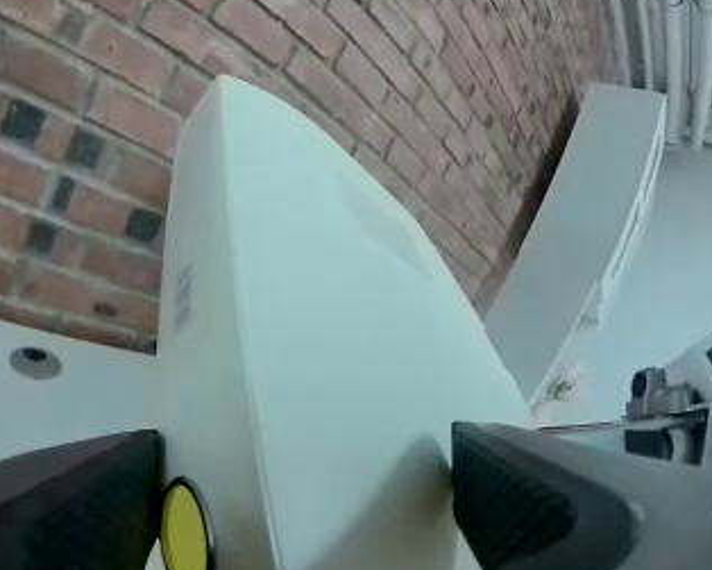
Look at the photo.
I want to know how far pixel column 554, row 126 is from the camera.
The camera is 1020 mm from pixel column 554, row 126.

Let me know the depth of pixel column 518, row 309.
I'd estimate 986 mm.

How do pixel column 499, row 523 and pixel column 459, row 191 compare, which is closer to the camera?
It's pixel column 499, row 523.

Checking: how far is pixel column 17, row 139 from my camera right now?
244 mm, roughly.

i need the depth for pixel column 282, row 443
The camera is 71 mm from pixel column 282, row 443.

